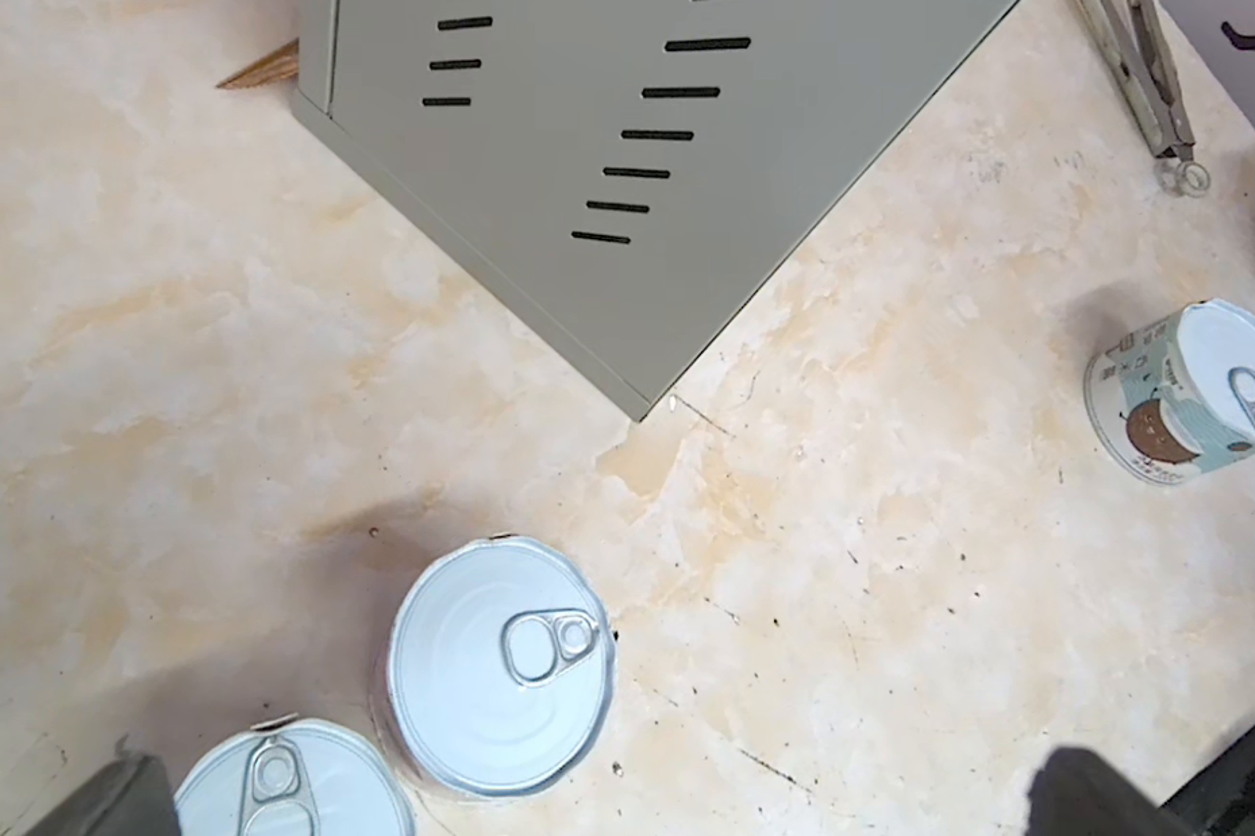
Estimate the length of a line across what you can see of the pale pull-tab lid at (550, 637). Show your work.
Physical size ≈ 3.2 cm
Edges: (504, 661), (592, 617)
Apparent size = sqrt((592 - 504)^2 + (661 - 617)^2) = 98 px
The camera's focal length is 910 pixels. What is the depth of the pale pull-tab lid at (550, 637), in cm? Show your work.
Distance = focal length * physical size / apparent size = 910 * 3.2 / 98 = 29.7 cm
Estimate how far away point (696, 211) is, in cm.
29.9
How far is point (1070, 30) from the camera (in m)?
0.64
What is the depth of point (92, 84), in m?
0.40
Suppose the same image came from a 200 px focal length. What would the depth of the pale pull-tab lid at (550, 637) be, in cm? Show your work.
Distance = focal length * physical size / apparent size = 200 * 3.2 / 98 = 6.5 cm
